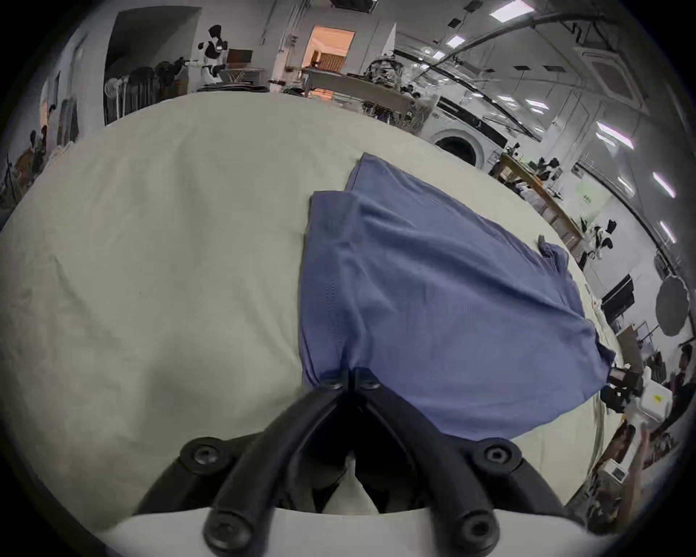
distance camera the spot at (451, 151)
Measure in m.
About 1.141 m
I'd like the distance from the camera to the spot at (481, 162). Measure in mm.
About 1124 mm
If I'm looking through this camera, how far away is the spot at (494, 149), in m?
About 1.006 m
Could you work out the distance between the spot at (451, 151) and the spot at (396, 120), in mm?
About 531 mm
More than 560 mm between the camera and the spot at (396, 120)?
Yes
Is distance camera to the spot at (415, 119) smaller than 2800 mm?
Yes
